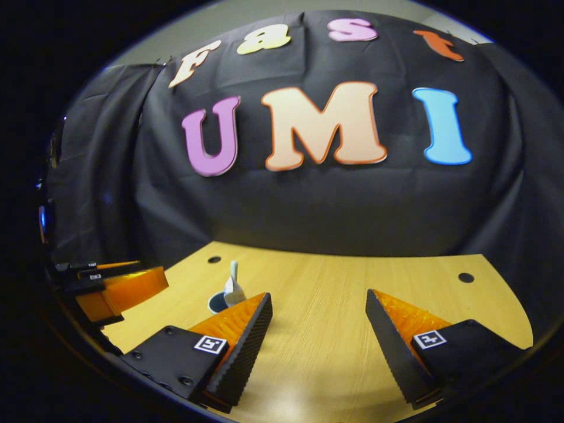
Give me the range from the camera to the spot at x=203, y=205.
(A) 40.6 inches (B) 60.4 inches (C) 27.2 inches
(C) 27.2 inches
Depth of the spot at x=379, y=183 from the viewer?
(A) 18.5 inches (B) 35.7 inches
(A) 18.5 inches
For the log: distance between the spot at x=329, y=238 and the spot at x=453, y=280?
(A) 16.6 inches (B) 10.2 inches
(A) 16.6 inches
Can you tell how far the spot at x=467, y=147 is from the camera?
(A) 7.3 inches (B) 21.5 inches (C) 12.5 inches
(C) 12.5 inches
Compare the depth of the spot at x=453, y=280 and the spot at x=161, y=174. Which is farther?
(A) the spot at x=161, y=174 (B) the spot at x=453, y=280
(A) the spot at x=161, y=174
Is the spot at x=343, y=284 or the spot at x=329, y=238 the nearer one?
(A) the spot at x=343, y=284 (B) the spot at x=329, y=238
(A) the spot at x=343, y=284
